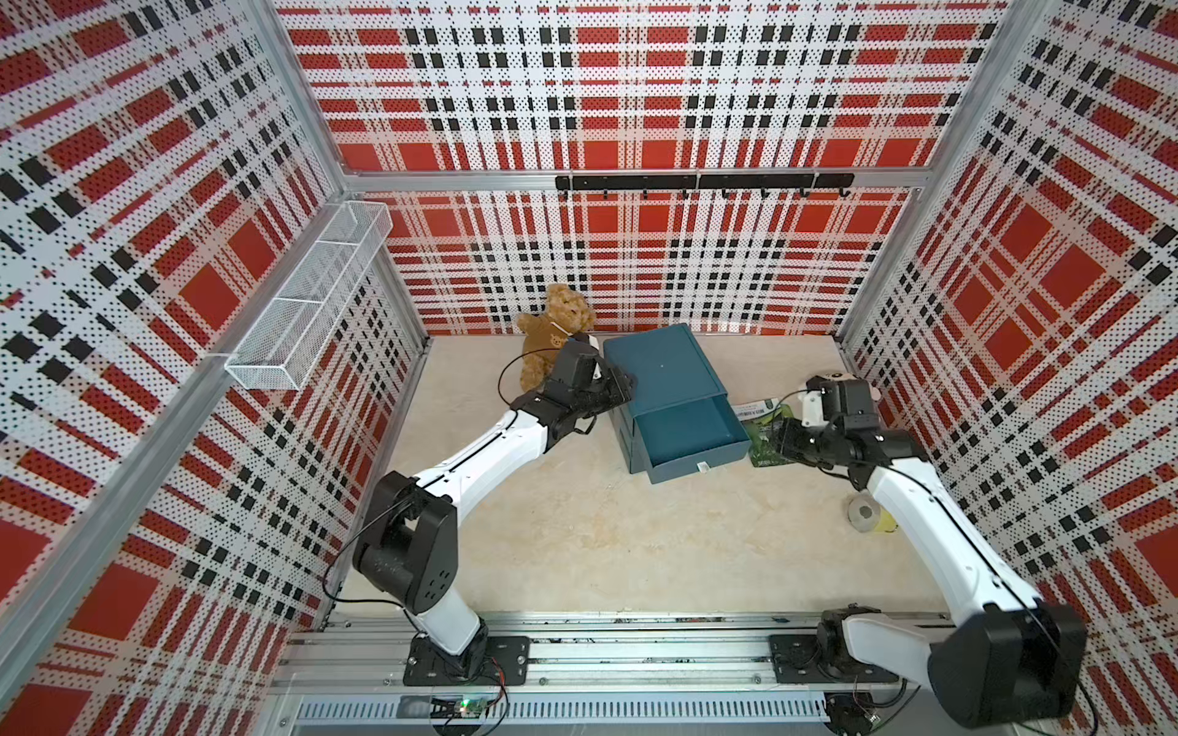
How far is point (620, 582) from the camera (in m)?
0.835
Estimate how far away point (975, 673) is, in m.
0.400
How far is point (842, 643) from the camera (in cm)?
65.0
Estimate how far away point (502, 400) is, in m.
0.641
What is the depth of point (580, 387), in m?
0.685
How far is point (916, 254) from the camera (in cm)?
100.0
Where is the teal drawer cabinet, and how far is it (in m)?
(680, 414), 0.811 m
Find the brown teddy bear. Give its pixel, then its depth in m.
(567, 312), 1.117 m
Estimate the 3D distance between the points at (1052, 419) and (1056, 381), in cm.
6.0
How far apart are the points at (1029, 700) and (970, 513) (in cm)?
54.3
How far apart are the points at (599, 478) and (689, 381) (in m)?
0.297
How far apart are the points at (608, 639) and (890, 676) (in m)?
0.462
